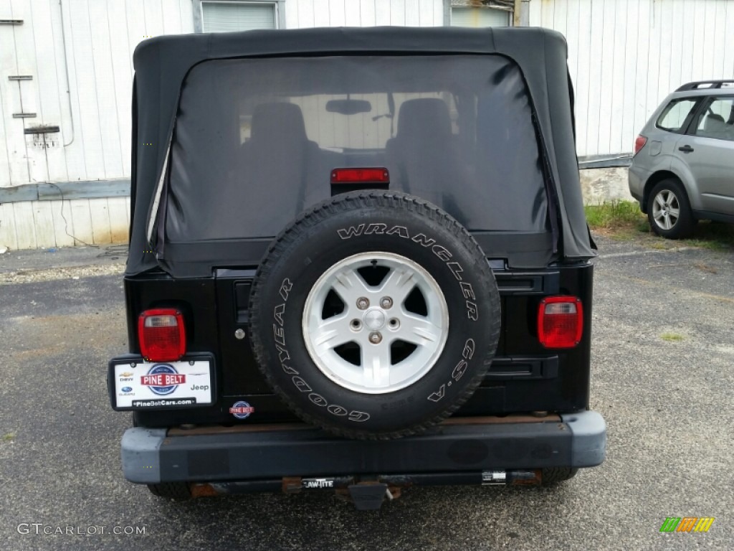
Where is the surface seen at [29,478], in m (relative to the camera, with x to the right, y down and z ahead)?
(-1.70, 1.02, 3.79)

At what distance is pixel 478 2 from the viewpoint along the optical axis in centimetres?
1097

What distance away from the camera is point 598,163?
38.5 ft

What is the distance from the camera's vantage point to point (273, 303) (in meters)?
2.54

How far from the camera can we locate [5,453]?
4.11 metres

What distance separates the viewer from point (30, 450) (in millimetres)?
4125

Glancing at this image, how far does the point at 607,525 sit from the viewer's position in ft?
10.7

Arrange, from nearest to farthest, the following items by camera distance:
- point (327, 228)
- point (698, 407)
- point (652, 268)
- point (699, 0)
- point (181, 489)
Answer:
point (327, 228) < point (181, 489) < point (698, 407) < point (652, 268) < point (699, 0)

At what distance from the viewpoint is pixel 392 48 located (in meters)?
3.04

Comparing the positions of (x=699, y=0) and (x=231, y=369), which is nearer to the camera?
(x=231, y=369)

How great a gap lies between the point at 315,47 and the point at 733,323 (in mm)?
4680

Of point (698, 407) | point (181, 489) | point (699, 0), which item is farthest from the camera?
point (699, 0)

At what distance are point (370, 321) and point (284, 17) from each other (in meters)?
8.31

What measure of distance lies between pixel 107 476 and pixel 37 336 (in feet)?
9.17

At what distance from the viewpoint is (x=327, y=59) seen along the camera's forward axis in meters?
3.05

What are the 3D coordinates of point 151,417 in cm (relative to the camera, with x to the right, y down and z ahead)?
(-83, 55, 292)

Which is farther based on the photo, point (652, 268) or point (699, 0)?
point (699, 0)

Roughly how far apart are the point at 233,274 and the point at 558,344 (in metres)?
1.28

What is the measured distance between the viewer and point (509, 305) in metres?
2.92

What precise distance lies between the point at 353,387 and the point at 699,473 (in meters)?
2.11

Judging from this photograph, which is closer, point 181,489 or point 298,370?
point 298,370

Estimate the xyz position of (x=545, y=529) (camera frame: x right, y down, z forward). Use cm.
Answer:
(77, 110, 324)

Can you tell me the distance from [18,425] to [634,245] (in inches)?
293
